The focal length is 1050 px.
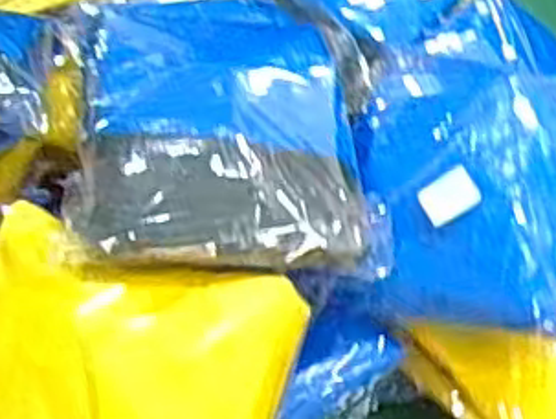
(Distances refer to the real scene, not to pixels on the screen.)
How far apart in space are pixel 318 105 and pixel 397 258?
5.32 inches

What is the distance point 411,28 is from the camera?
3.514 ft

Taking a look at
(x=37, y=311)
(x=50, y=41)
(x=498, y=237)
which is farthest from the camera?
(x=50, y=41)

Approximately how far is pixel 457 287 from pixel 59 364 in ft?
0.91

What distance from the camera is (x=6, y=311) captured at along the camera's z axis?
678mm

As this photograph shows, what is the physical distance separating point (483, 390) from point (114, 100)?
0.34m

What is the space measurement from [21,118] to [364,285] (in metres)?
0.30

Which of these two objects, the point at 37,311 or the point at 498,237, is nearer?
the point at 37,311

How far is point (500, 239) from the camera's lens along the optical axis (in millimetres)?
745

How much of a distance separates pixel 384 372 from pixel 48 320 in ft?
0.81

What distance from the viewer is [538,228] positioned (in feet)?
2.44

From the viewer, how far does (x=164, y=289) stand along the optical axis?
69.4 cm

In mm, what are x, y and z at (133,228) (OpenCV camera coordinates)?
(-96, 13, 703)

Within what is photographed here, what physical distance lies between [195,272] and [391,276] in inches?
5.57

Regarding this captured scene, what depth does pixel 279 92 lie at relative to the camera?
78.6 centimetres

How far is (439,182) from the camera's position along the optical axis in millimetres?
762

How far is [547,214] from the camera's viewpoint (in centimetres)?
75.3

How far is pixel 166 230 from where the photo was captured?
27.92 inches

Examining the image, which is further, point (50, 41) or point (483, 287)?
point (50, 41)

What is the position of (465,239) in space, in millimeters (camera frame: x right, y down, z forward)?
(135, 22, 751)

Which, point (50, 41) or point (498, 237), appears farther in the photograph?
point (50, 41)

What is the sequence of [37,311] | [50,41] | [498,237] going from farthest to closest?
1. [50,41]
2. [498,237]
3. [37,311]

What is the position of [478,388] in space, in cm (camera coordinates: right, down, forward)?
(14.6, 13.0, 75.5)
